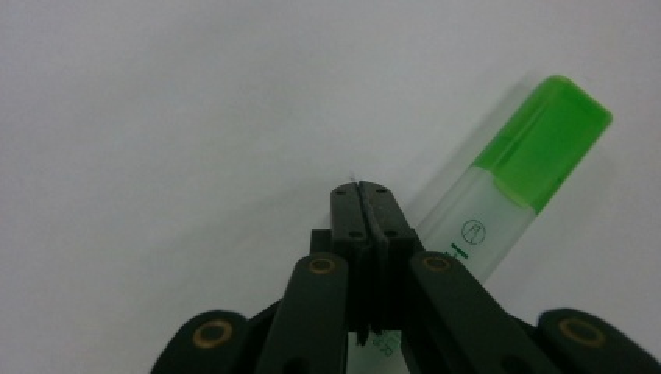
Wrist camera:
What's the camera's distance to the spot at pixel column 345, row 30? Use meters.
0.121 m.
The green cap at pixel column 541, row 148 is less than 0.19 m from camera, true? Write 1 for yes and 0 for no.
1
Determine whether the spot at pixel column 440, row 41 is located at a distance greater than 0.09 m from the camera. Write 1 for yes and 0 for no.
1
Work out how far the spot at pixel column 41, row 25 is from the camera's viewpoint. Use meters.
0.123 m.
